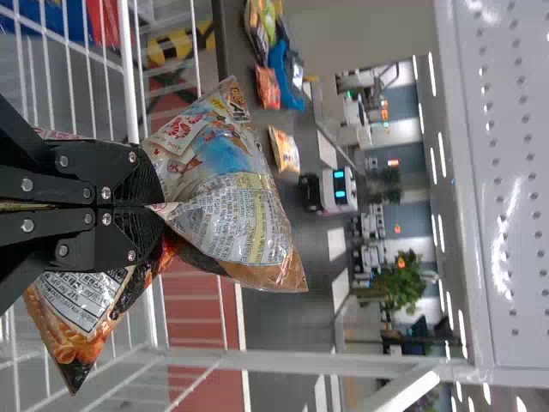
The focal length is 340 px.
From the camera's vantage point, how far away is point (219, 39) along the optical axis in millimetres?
1112

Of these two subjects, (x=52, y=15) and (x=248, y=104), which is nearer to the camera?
(x=52, y=15)

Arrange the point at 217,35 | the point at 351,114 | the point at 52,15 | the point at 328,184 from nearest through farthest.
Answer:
the point at 52,15
the point at 217,35
the point at 328,184
the point at 351,114

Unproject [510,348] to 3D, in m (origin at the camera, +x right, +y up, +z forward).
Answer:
(0.188, -0.117, 0.271)

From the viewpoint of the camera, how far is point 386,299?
23.641 feet

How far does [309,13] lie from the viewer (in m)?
1.609

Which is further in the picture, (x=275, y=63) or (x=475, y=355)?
(x=275, y=63)

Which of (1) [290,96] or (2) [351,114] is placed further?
(2) [351,114]

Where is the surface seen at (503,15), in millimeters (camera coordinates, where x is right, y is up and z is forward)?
(187, 157, 278)

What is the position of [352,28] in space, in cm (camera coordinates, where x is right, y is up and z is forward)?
(38.6, 90.9, 173.8)

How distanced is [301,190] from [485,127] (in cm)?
440.9

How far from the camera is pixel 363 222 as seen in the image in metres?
7.720

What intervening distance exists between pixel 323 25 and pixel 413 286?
262.59 inches

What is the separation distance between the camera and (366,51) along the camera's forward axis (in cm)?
194.1

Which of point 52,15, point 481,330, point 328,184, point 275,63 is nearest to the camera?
point 481,330

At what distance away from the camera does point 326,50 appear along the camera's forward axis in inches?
75.25

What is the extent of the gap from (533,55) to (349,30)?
1.686 m

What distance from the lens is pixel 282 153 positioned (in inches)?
55.56

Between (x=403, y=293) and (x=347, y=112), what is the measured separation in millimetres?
3984

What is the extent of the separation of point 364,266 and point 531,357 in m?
7.595

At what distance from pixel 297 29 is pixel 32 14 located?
1.574m

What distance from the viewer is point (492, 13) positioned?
0.921 feet

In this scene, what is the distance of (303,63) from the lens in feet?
5.695
